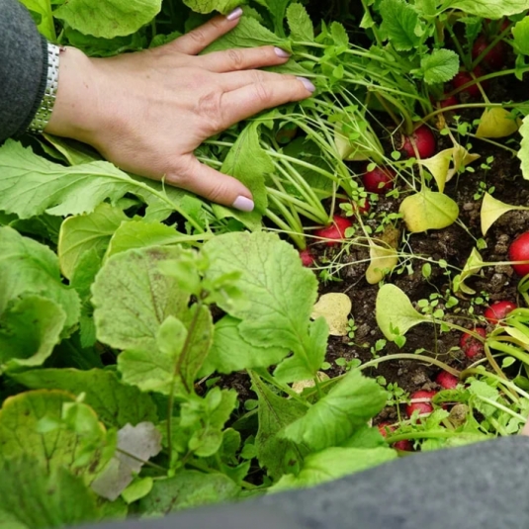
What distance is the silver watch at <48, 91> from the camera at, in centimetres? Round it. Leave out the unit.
58
